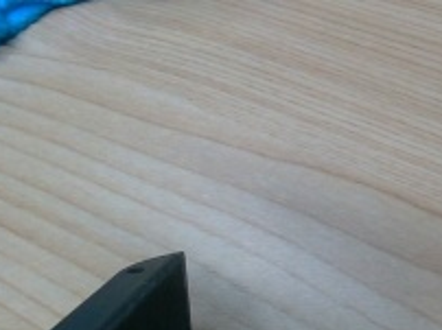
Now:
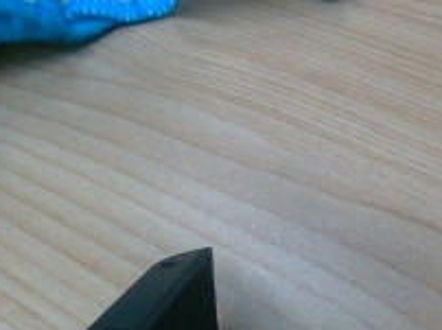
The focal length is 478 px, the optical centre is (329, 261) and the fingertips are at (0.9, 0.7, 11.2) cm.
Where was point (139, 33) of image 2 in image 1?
[72, 9]
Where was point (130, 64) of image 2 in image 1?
[62, 38]
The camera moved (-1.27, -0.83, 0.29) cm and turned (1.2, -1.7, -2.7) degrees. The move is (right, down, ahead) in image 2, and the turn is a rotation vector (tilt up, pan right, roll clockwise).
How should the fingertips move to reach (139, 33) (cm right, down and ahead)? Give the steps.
Same point in image 1: (72, 9)
Lens distortion: small
Without the rotation = (72, 9) rotated by (-1.2, 1.7, 2.7) degrees = (104, 14)
Disparity in x = 104 - 139 = -35 px
Pixels from centre = 104 - 329 = -225 px
Depth = (focal length · move right - pixels from centre · move ahead) / disparity = (478 · (-1.27) - (-225) · 0.29) / (-35) = (-607.06 - (-65.25)) / (-35) = -541.81 / (-35) = 15.5 cm
Right of the camera = (x - centre x) · depth / focal length = (139 - 329) · 15.5 / 478 = -6.2 cm
Down from the camera = (y - centre y) · depth / focal length = (33 - 261) · 15.5 / 478 = -7.4 cm
From the fingertips = (right, down, depth) - fingertips = (-6.2, -7.4, 15.5) - (0.9, 0.7, 11.2) = (-7.1, -8.1, 4.3) cm
Between the fingers? no
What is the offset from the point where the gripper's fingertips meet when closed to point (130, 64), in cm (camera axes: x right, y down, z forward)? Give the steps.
Same point in image 1: (62, 38)
Lens distortion: small
Without the rotation = (62, 38) rotated by (-1.2, 1.7, 2.7) degrees = (93, 42)
Disparity in x = 93 - 130 = -37 px
Pixels from centre = 93 - 329 = -236 px
Depth = (focal length · move right - pixels from centre · move ahead) / disparity = (478 · (-1.27) - (-236) · 0.29) / (-37) = (-607.06 - (-68.44)) / (-37) = -538.62 / (-37) = 14.6 cm
Right of the camera = (x - centre x) · depth / focal length = (130 - 329) · 14.6 / 478 = -6.1 cm
Down from the camera = (y - centre y) · depth / focal length = (64 - 261) · 14.6 / 478 = -6.0 cm
From the fingertips = (right, down, depth) - fingertips = (-6.1, -6.0, 14.6) - (0.9, 0.7, 11.2) = (-7.0, -6.7, 3.4) cm
Between the fingers? no
